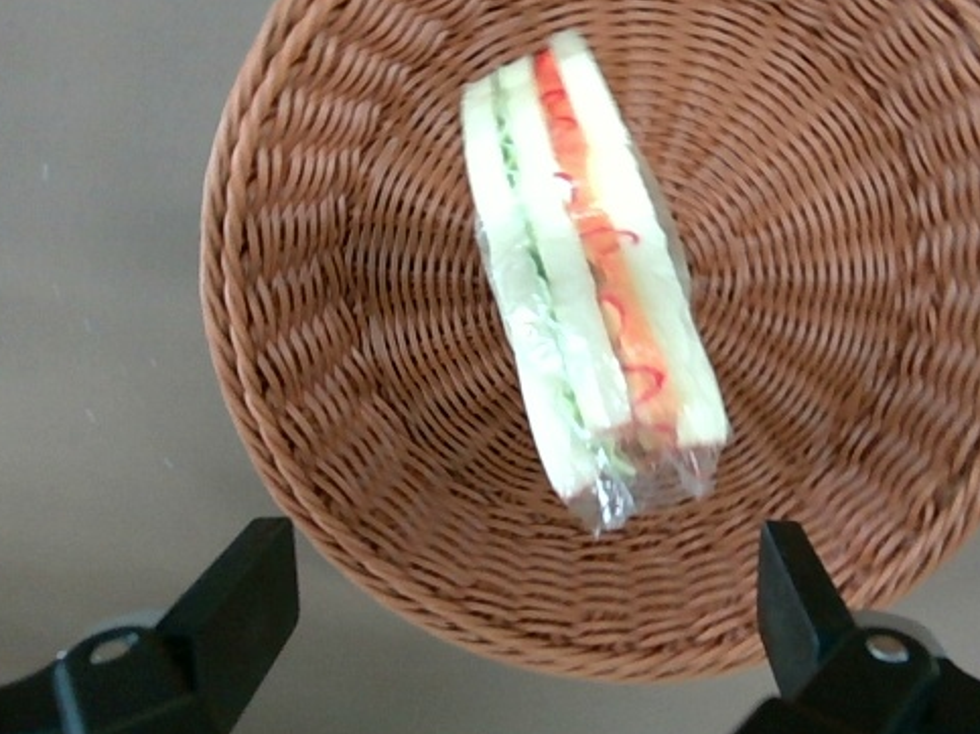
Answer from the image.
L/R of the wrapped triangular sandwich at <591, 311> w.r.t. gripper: Right
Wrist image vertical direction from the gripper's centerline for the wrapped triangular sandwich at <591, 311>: Up
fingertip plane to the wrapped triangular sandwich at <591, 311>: 4.8 cm
